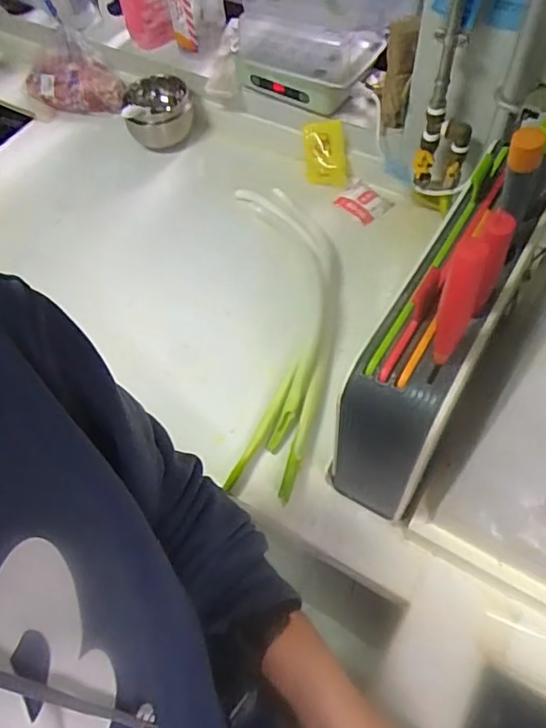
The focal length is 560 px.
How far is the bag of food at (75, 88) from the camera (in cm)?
112.0
